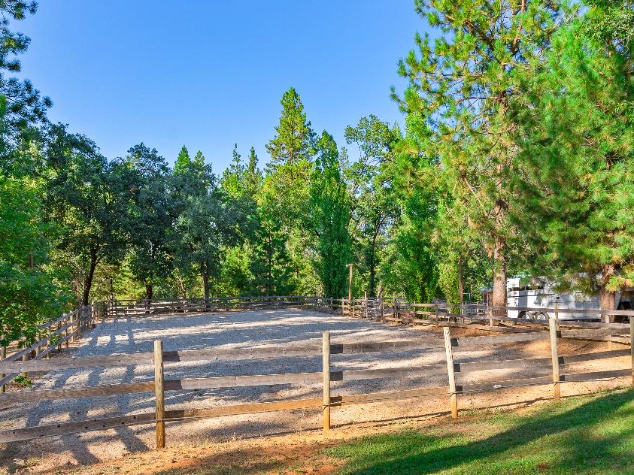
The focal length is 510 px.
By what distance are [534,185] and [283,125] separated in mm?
44797

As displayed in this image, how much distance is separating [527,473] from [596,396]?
13.8ft

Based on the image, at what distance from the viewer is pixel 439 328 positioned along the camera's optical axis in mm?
21877

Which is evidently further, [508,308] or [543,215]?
[508,308]

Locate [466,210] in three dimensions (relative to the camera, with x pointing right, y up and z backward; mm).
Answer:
(5305, 914, -17756)

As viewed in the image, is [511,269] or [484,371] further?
[511,269]

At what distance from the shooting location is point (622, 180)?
1182cm

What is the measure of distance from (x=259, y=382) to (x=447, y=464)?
8.52 feet

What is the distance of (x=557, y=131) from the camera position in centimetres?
1283

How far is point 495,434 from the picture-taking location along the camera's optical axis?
18.9ft

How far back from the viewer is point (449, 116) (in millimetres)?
18889

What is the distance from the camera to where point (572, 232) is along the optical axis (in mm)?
12533

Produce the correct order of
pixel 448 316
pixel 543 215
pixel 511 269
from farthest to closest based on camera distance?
pixel 448 316 → pixel 511 269 → pixel 543 215

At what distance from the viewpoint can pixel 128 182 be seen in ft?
125

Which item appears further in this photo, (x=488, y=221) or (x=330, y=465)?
(x=488, y=221)

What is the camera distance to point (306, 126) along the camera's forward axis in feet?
184

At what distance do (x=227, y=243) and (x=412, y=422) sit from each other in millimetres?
34735

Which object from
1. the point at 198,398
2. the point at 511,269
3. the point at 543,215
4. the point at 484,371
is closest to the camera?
the point at 198,398

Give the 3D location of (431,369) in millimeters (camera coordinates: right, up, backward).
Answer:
(1619, -1870, -6908)

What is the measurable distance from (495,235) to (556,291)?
3828mm

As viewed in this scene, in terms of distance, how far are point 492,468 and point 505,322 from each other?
14959mm

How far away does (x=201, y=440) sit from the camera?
257 inches

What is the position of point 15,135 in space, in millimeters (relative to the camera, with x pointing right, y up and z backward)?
(-9048, 2989, -16045)
